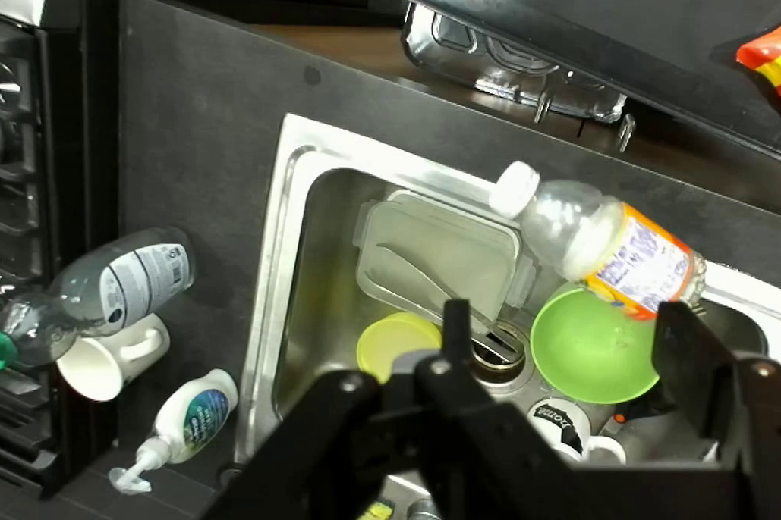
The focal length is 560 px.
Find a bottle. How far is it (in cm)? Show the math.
Pixel: (118, 283)
Opposite edges: (65, 269), (102, 336)
Apparent span = sqrt((102 - 65)^2 + (336 - 269)^2) = 77 px
Real span ≈ 7.0 cm
Distance = focal length * real span / apparent span = 560 * 7.0 / 77 = 50.9 cm
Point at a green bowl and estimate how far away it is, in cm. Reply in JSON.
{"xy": [590, 343], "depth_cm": 66.0}
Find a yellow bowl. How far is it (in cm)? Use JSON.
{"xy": [401, 334], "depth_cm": 72.0}
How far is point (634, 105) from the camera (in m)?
0.510
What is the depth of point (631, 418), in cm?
71.3
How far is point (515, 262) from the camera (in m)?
0.629
